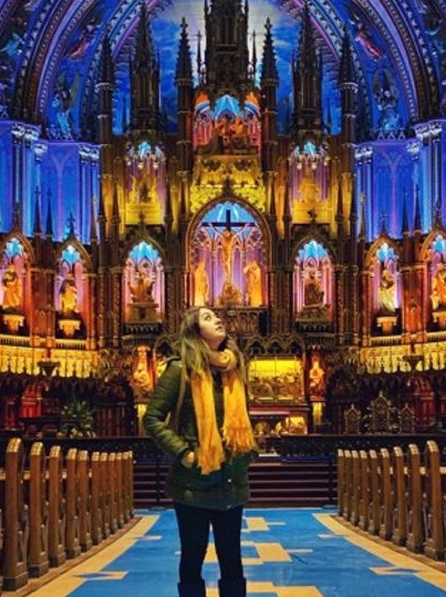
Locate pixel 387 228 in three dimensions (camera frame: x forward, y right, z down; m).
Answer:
(30.33, 5.11, -2.14)

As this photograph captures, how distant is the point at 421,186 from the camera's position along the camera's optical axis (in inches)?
1174

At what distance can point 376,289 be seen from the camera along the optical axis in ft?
96.5

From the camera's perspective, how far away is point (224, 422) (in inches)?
202

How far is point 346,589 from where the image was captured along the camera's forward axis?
7681 millimetres

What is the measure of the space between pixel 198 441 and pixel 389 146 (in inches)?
1065

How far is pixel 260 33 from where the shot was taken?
34573mm

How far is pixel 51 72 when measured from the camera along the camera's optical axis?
101ft

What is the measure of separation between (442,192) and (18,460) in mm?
22467

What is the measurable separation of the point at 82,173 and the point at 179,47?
4.96 m

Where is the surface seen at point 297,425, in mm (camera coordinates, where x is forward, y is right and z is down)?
(27530, 2120, 3642)

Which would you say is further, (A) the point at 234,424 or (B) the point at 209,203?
(B) the point at 209,203

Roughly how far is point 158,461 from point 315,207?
11801 millimetres

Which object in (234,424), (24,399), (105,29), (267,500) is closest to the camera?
(234,424)

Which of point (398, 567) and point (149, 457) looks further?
point (149, 457)

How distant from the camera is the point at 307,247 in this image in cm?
2968

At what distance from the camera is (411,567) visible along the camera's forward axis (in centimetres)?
896

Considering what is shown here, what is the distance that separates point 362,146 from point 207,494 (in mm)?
27134

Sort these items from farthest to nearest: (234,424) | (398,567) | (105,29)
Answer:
(105,29) > (398,567) > (234,424)

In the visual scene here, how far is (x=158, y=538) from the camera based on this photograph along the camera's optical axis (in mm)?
12566

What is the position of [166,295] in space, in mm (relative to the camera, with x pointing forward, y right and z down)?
(29419, -1698, -80)

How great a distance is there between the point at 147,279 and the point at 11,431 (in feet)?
23.3

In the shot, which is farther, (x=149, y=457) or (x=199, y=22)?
(x=199, y=22)
